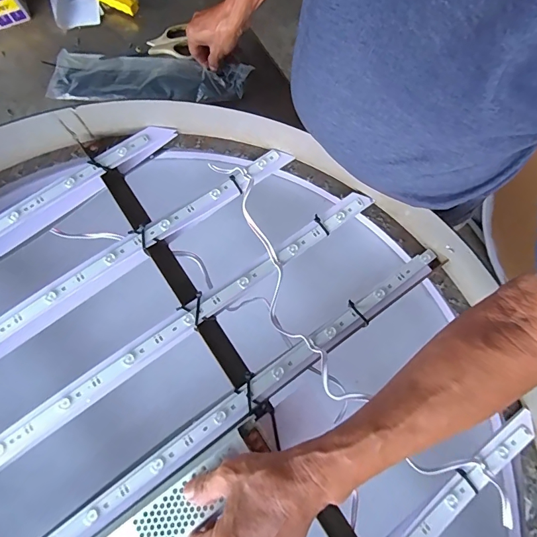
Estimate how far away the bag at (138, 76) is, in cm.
66.9
